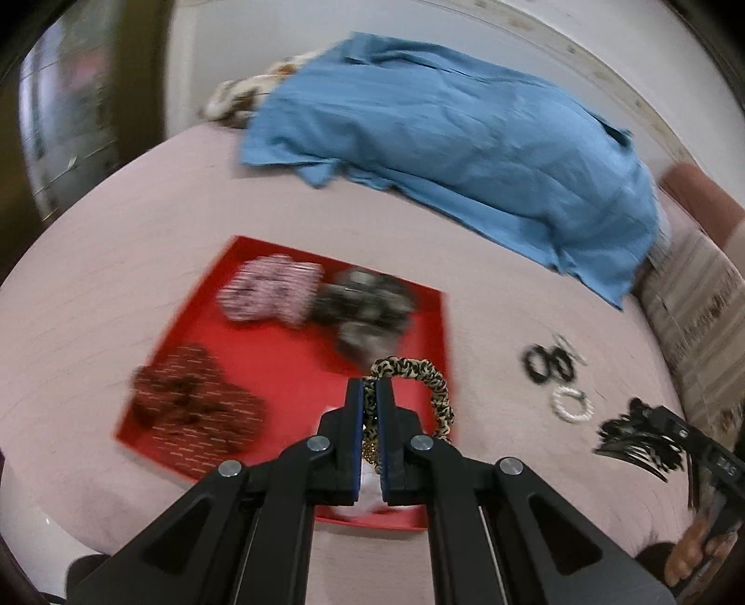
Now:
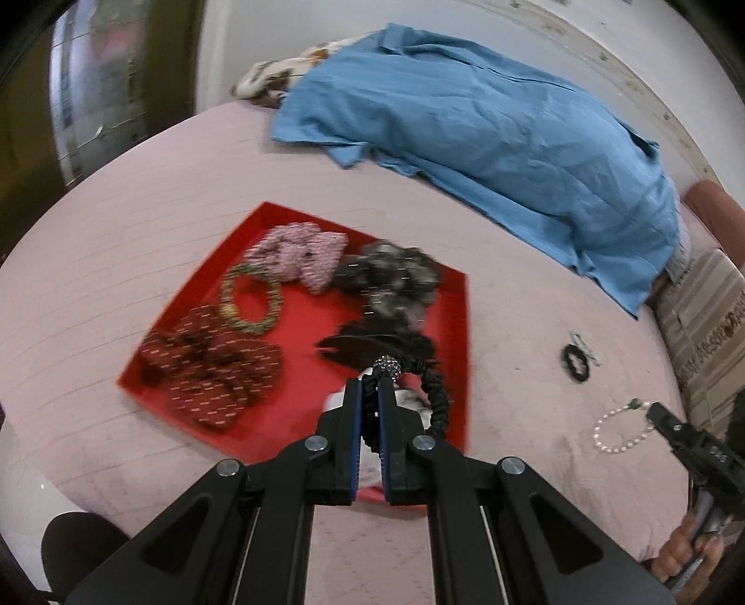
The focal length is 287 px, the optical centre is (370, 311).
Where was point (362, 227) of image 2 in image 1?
[336, 252]
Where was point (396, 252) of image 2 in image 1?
[369, 280]
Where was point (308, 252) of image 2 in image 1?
[284, 288]
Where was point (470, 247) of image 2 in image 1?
[447, 259]
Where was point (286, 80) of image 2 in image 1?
[253, 99]
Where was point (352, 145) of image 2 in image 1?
[322, 163]
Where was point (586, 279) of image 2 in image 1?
[567, 277]
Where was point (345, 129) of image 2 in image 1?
[314, 147]
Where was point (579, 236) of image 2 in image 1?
[557, 234]
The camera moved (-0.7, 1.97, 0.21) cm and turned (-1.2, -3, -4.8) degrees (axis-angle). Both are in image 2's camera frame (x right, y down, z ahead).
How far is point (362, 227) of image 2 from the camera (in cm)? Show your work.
In image 1: (336, 252)
Lens distortion: small
With the camera's turn undone = (336, 252) rotated by (1.2, 3, 4.8) degrees = (356, 244)
Parallax in y = 244 - 227 = 17 px
Pixels from centre = 244 - 311 = -67 px
Depth = (focal length × move down - pixels from centre × move ahead) / parallax = (287 × 1.97 - (-67) × 0.21) / 17 = (565.39 - (-14.07)) / 17 = 579.46 / 17 = 34.1 cm
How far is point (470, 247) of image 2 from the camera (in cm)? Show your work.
In image 1: (447, 259)
Lens distortion: too large to triangulate
Depth ≈ 39.6 cm
